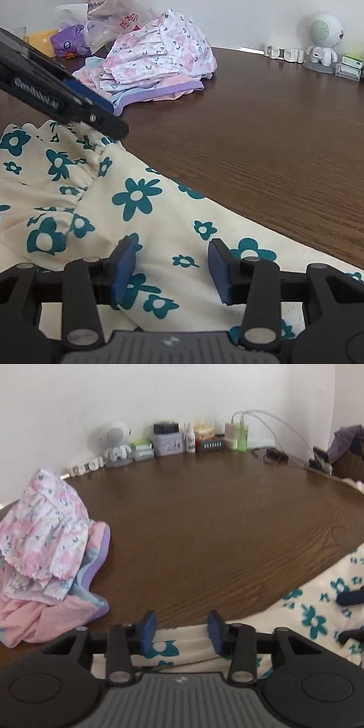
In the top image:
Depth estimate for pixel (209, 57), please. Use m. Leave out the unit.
0.463
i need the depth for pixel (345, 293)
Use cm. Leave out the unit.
7.3
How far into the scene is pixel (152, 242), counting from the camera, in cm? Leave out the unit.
16.5
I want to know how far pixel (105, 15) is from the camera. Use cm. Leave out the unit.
77.2
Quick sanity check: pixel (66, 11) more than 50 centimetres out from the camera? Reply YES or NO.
YES.
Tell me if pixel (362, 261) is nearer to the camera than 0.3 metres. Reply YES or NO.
YES.
